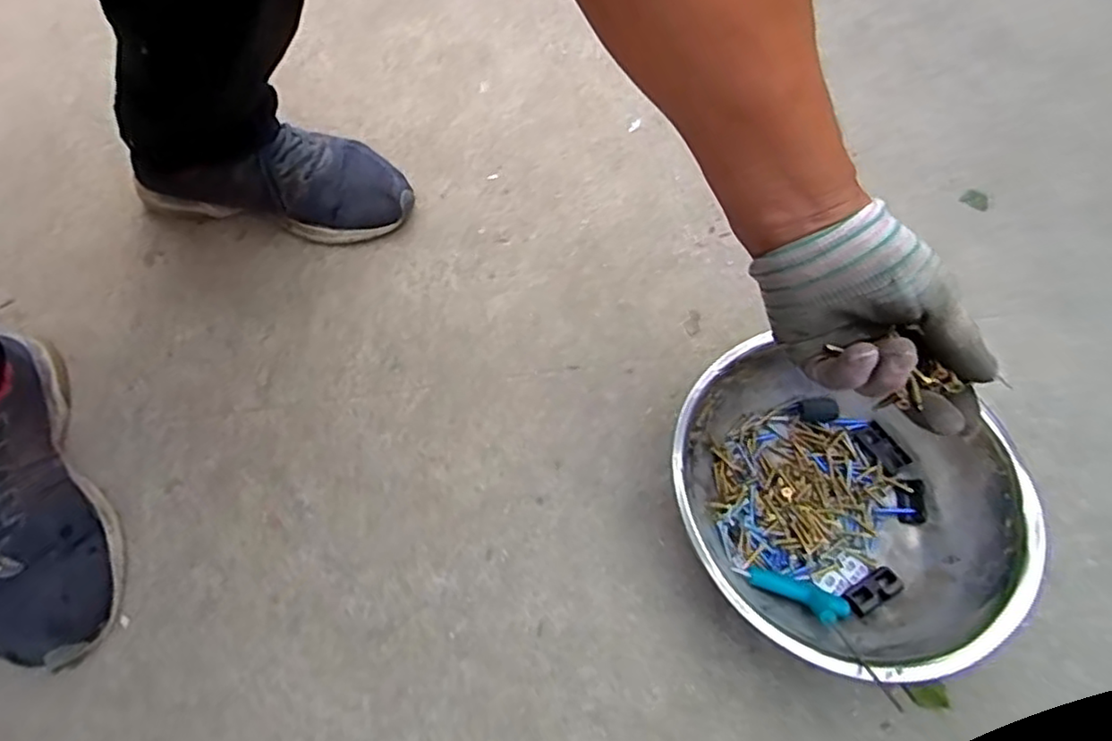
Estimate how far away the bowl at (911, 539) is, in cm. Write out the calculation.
Endpoints: (671, 454), (1043, 579)
Actual span ≈ 28.8 cm
Span in pixels = √((1043 - 671)² + (579 - 454)²) = 392 px
Focal length ≈ 660 px
Depth = focal length · actual span / span in pixels = 660 · 28.8 / 392 = 48.5 cm
